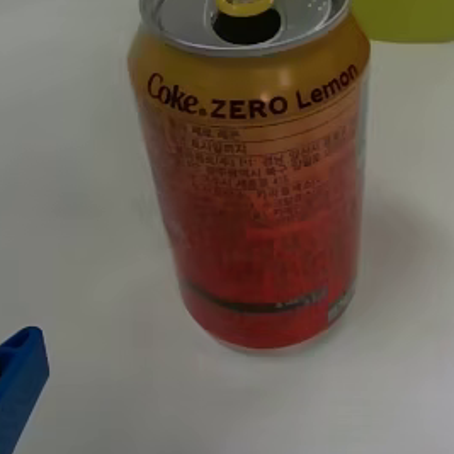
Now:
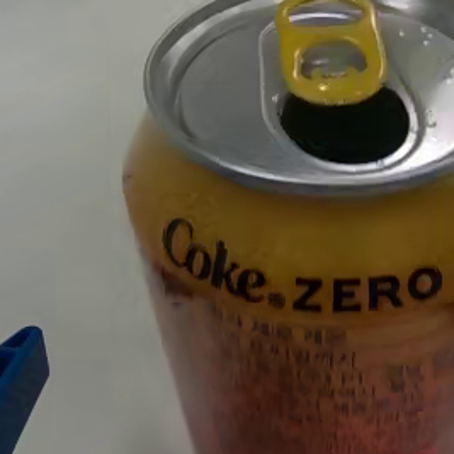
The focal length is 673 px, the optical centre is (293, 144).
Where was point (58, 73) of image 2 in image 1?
[80, 19]
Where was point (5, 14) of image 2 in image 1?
out of view
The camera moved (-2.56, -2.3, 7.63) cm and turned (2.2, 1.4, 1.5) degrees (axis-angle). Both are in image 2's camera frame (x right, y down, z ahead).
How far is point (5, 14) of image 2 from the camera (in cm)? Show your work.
In image 1: out of view, so can't triangulate
Estimated depth ≈ 39.7 cm
